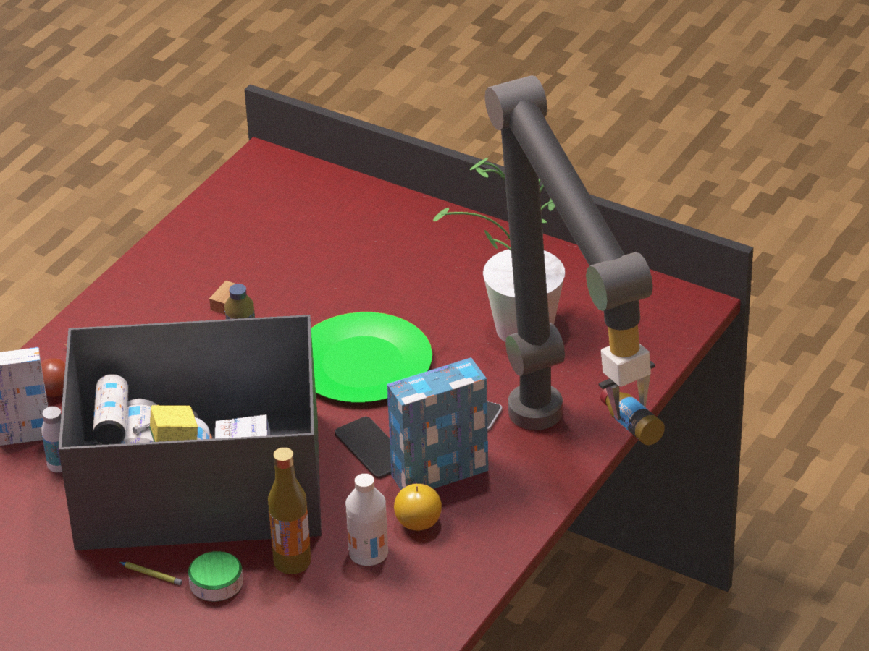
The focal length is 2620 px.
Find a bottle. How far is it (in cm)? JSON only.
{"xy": [366, 523], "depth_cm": 412.9}
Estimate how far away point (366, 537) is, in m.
4.148
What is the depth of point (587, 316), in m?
4.663
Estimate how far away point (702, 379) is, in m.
4.852
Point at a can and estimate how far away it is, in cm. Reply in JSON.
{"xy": [111, 410], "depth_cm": 427.6}
